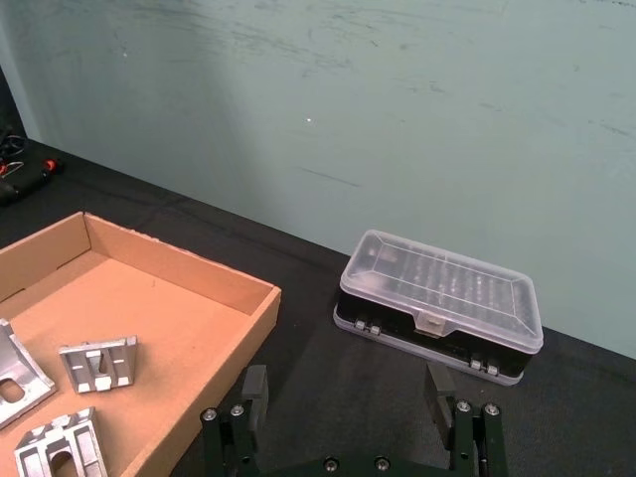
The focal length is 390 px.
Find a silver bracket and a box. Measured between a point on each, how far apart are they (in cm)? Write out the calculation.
Silver bracket: at (97, 367), depth ~ 23.9 cm
Box: at (462, 312), depth ~ 29.8 cm
Offset in the image plane ~ 24.7 cm
Depth offset = 29.8 - 23.9 = 5.9 cm
Total distance = sqrt(offset in the image plane**2 + depth offset**2) = sqrt(24.7**2 + 5.9**2) = 25.4 cm
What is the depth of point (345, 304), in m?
0.320
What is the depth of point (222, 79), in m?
0.695
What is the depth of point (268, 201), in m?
0.783
